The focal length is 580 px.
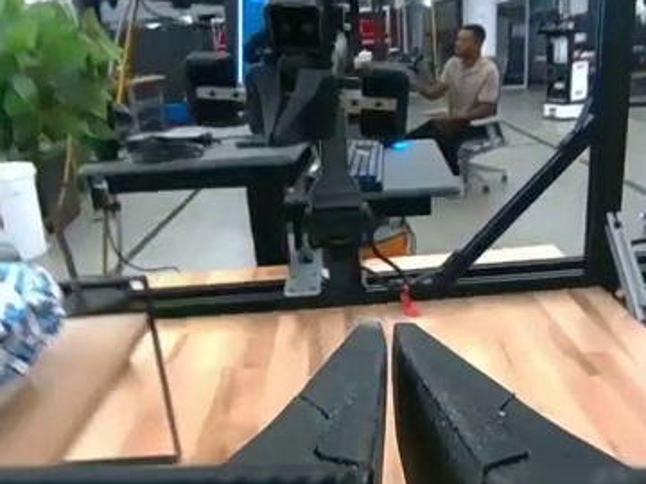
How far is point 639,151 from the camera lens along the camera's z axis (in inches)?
145.11

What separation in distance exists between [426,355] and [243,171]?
1.128 metres

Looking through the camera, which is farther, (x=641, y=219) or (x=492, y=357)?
(x=641, y=219)

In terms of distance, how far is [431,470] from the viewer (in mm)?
75

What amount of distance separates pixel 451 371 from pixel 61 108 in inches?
22.01

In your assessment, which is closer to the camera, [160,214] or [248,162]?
[248,162]

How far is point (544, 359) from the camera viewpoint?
2.097 ft

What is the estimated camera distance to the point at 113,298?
672 millimetres

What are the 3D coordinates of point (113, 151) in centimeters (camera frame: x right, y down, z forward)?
(-46.3, -20.0, 129.8)

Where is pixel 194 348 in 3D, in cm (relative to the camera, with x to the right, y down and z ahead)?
(-16.1, 13.4, 73.1)

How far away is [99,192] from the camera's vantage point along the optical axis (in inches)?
49.87

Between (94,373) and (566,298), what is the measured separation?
0.615m

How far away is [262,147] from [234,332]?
2.004 ft

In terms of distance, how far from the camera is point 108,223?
4.464ft

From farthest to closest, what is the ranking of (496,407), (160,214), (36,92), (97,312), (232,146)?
(160,214)
(232,146)
(97,312)
(36,92)
(496,407)

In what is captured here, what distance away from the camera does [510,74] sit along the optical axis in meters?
5.044

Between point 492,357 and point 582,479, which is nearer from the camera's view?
point 582,479

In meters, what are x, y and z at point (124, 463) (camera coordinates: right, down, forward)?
(-0.183, 0.205, 0.537)

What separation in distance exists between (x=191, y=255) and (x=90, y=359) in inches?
125.89

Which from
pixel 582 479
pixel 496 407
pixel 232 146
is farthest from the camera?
pixel 232 146

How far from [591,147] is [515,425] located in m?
0.769

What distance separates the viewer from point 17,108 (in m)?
0.505

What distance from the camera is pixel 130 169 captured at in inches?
47.43
